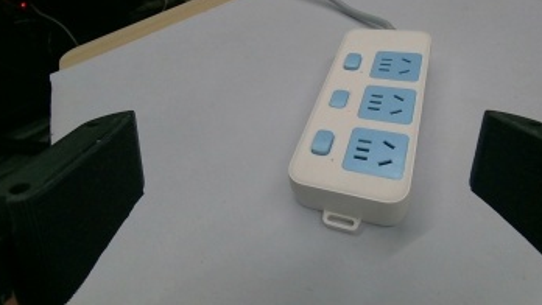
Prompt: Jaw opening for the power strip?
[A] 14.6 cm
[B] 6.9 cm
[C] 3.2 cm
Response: B

